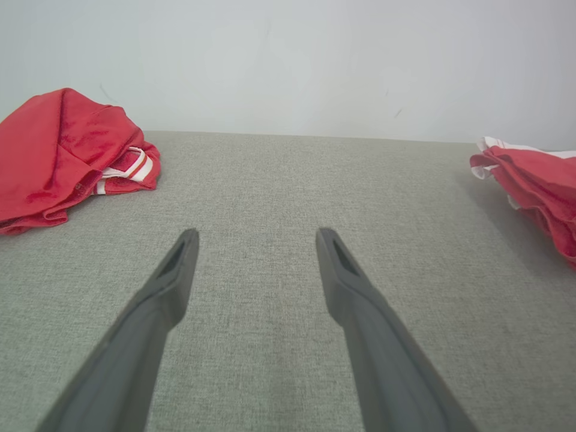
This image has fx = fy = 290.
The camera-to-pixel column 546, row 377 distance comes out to 17 centimetres.
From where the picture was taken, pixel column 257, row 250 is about 22 centimetres away.
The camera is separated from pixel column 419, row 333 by 18 centimetres.
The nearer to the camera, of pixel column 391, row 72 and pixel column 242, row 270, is pixel column 242, row 270.
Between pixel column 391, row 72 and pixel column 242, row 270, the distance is 52 centimetres.
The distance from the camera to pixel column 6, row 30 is 46 centimetres.
